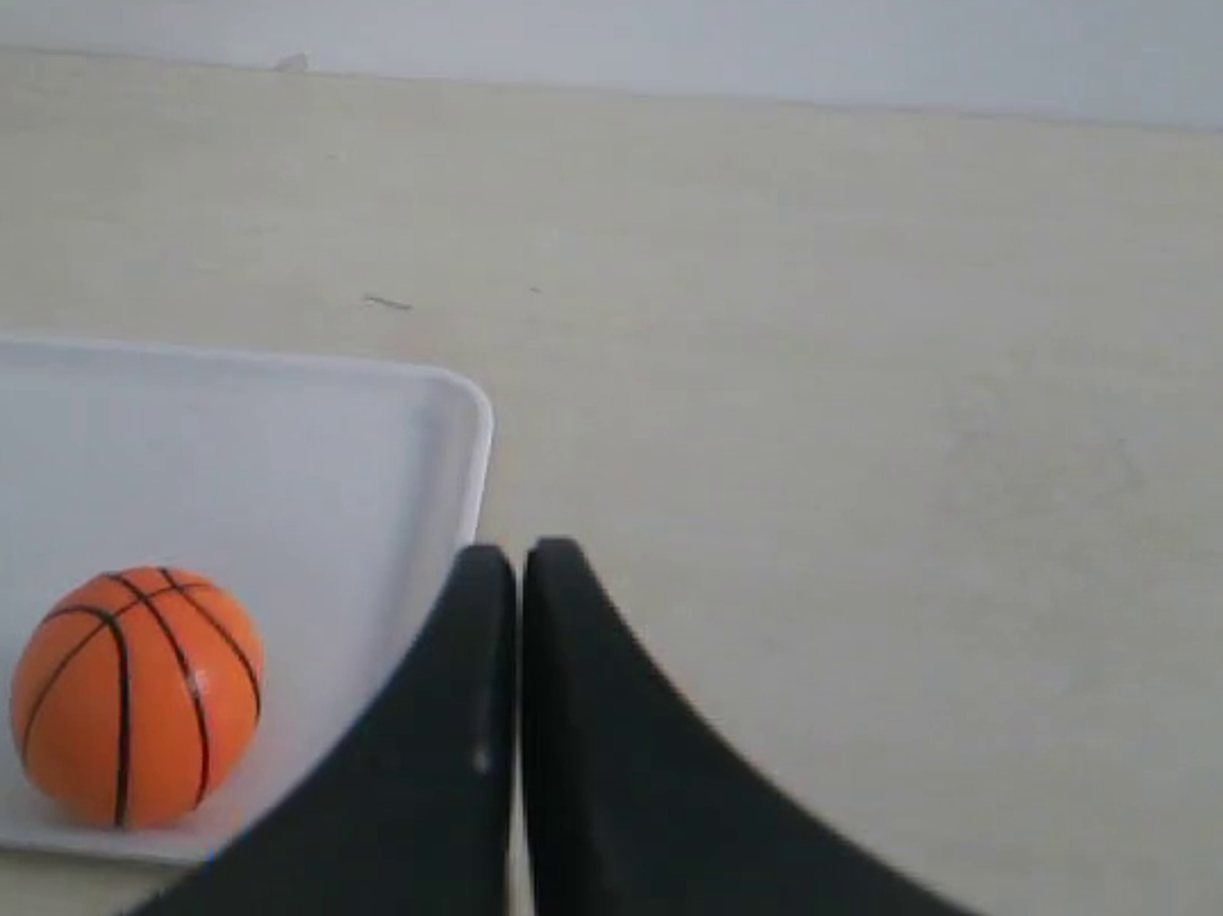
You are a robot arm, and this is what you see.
grip width for the ball	56 millimeters.
camera depth of the ball	257 millimeters.
